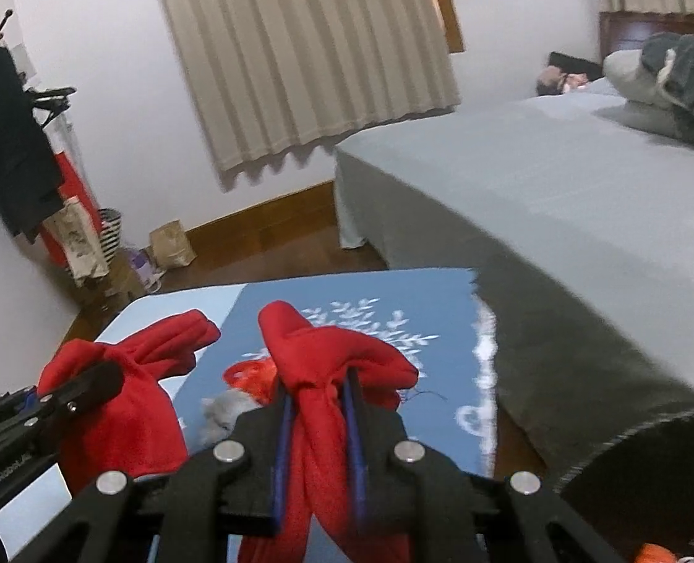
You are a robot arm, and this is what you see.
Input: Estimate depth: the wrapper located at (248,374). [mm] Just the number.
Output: 330
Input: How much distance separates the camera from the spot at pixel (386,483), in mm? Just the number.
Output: 74
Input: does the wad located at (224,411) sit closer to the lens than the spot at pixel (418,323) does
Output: Yes
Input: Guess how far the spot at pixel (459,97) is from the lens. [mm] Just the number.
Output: 2114
